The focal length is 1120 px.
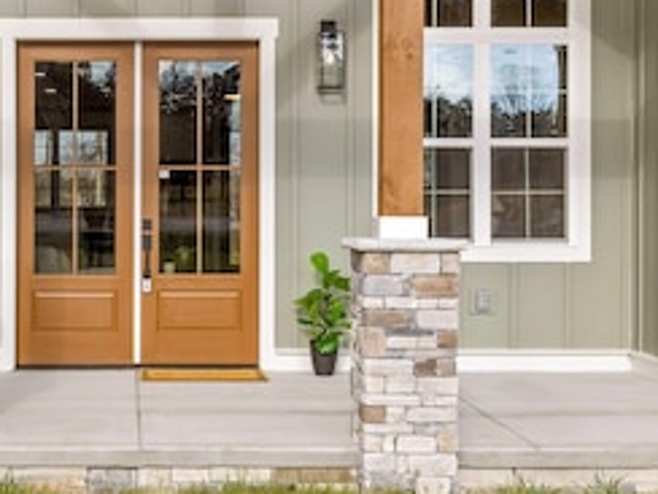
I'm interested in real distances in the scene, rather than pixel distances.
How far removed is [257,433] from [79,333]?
2207mm

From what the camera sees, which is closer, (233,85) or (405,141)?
(405,141)

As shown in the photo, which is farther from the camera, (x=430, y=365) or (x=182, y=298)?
(x=182, y=298)

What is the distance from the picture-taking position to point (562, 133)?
768 cm

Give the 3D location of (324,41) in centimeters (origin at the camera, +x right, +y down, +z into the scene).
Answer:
(-3, -132, 727)

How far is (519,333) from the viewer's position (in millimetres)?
7664

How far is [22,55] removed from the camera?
7059mm

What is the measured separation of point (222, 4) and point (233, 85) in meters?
0.53

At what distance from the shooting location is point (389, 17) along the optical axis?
5.02m

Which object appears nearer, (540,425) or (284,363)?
(540,425)

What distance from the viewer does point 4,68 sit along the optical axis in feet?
22.9

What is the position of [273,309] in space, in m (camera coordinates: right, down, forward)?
(-0.37, 0.40, 7.40)

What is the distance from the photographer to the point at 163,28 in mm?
7151

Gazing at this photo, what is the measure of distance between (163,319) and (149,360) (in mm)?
280

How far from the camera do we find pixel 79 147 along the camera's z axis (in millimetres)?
7192

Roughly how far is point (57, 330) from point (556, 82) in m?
3.65

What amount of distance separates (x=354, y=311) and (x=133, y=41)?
2886 mm

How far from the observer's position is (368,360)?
200 inches

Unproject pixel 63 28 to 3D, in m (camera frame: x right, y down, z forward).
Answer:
(-1.70, -1.41, 7.03)

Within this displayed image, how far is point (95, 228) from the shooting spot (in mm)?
7253

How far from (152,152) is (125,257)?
2.34ft
